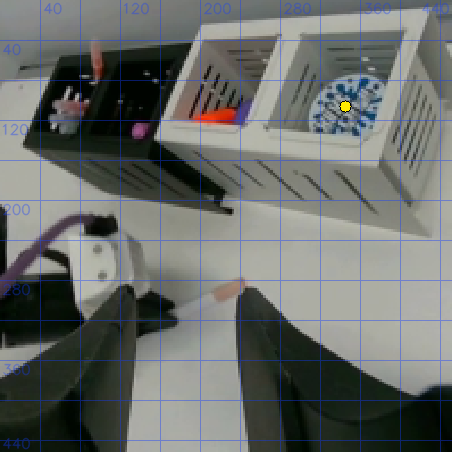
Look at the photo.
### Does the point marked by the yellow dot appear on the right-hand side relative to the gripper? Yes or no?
yes

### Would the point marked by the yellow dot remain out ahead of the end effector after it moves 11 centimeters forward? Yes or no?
yes

